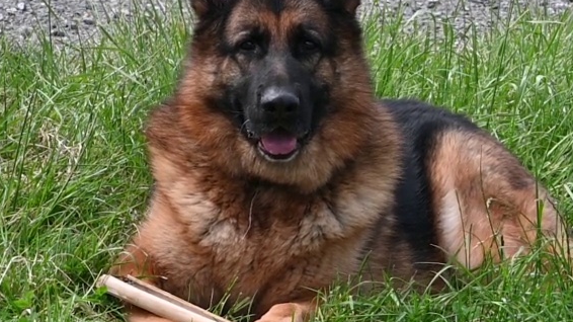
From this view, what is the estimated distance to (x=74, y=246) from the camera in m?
4.19

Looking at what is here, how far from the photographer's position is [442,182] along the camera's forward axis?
448 centimetres

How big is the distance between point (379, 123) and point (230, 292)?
2.43ft

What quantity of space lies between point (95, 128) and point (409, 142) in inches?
42.3

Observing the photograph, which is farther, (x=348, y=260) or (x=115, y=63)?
(x=115, y=63)

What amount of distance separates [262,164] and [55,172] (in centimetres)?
78

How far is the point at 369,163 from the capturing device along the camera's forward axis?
416 centimetres

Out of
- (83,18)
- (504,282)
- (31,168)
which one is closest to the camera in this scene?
(504,282)

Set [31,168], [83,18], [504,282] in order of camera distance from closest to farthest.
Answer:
[504,282] < [31,168] < [83,18]

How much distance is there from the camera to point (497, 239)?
419 cm

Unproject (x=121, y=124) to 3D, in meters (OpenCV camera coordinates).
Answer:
(-0.57, -0.13, 4.69)

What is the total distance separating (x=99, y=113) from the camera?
15.4 ft

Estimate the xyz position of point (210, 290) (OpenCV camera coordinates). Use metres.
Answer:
(-0.22, 0.37, 3.96)

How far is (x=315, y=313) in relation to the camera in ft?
12.3

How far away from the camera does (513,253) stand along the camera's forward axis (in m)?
4.29

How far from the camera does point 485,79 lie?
510cm

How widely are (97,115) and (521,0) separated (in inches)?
109

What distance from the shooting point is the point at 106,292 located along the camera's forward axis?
156 inches

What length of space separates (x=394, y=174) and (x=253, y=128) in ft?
1.81

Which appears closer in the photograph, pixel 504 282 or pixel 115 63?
pixel 504 282

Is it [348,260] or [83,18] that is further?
[83,18]

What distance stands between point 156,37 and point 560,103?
1.57 metres

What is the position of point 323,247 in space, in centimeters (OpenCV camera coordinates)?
(11, 25, 398)
